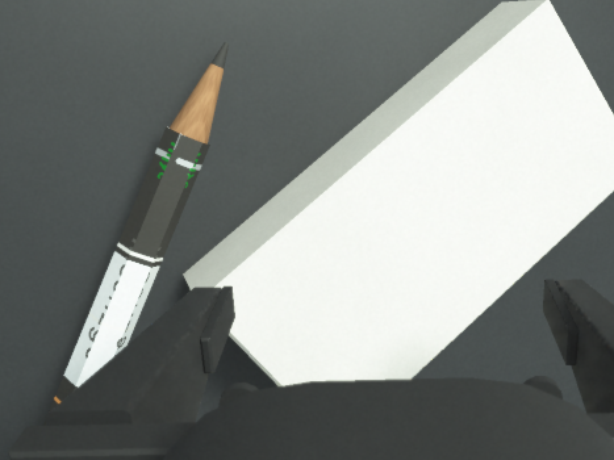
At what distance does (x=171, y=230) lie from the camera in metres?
0.184

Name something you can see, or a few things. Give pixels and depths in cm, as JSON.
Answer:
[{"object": "box", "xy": [425, 208], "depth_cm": 18.2}, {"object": "pencil", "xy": [137, 255], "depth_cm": 18.0}]

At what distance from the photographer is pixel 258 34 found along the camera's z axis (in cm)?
18.6

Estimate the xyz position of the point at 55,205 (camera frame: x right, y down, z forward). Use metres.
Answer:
(-0.056, -0.005, 0.183)

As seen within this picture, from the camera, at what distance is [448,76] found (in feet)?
0.596

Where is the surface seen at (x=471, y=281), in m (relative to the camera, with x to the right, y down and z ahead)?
(0.041, 0.013, 0.190)

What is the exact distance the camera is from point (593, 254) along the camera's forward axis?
228mm

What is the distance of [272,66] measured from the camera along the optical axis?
7.44 inches

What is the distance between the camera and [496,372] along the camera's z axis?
0.746 ft

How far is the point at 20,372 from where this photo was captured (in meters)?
0.189

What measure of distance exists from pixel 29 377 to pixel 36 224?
0.037 meters

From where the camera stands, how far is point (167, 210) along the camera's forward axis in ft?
0.590
